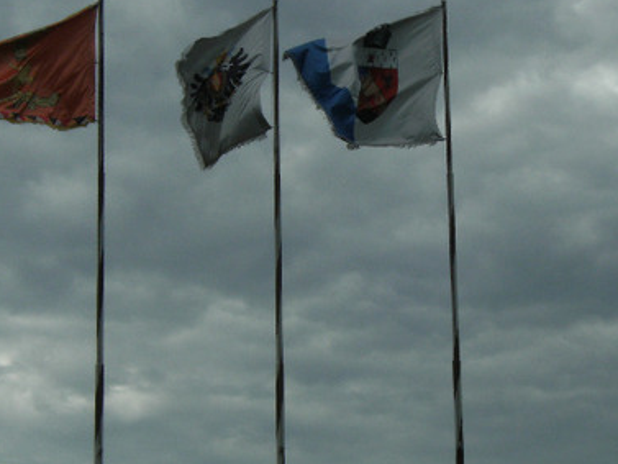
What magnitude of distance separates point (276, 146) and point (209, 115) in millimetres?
1333

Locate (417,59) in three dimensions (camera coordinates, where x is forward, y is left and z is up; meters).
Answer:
(24.61, -1.95, 3.10)

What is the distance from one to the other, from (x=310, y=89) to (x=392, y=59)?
157cm

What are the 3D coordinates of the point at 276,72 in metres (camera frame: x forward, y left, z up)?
(24.99, 0.59, 2.89)

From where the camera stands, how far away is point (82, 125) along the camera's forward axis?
25.0 m

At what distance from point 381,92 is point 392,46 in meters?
0.89

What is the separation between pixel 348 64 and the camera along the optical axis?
24.5 m

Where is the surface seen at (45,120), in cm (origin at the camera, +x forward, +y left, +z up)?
(2492, 473, 200)

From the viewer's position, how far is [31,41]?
25064 mm

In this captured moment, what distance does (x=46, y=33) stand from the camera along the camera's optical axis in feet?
82.4

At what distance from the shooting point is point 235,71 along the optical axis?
24.8 m

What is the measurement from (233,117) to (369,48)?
273cm

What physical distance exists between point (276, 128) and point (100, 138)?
125 inches

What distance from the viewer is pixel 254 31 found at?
2489 cm

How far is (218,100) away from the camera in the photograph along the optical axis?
973 inches

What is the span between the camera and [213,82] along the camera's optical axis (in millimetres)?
24849

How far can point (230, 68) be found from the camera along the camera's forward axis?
24.8m

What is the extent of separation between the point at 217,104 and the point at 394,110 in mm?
3181
